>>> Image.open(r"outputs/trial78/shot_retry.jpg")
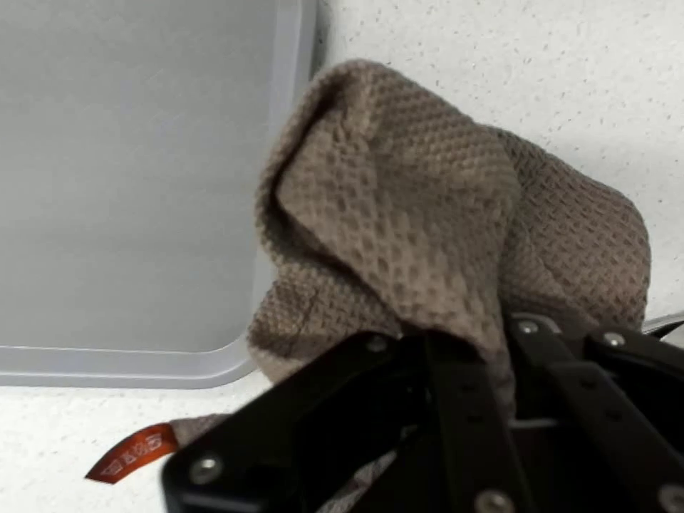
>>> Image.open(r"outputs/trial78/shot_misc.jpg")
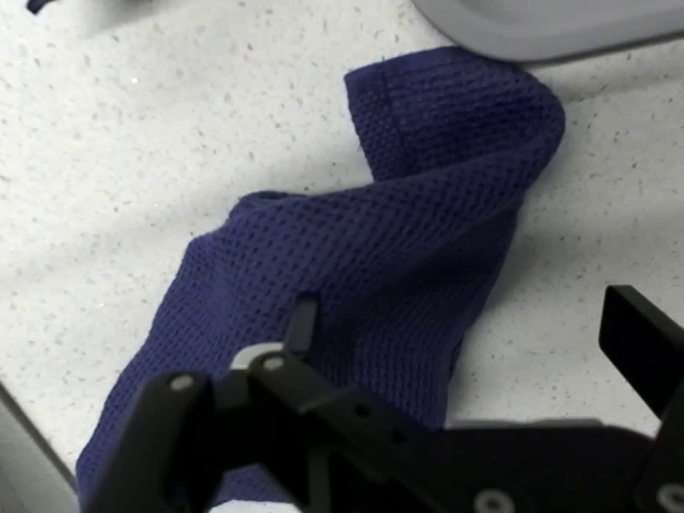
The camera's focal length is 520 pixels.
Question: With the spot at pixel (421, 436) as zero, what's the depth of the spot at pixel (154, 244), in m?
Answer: 0.154 meters.

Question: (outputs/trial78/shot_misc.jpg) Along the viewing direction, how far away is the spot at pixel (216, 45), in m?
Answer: 0.201 meters.

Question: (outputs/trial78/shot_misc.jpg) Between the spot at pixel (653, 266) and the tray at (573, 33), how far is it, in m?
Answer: 0.131 meters.

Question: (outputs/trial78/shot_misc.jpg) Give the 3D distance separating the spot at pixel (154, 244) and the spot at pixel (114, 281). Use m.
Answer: 0.028 meters.

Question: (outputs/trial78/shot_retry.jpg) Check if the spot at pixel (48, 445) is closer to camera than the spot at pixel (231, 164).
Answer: No.

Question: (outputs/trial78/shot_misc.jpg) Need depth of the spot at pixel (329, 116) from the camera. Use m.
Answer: 0.215 meters.

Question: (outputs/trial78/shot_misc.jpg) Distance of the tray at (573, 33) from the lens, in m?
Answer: 0.188 meters.

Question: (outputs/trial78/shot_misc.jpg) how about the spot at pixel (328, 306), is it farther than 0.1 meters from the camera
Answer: Yes.

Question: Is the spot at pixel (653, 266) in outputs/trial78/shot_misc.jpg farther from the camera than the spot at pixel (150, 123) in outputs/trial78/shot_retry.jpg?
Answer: No.

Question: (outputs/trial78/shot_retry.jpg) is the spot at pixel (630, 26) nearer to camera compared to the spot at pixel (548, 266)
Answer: No.

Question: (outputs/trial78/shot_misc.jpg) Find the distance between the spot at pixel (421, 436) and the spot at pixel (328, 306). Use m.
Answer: 0.100 meters.

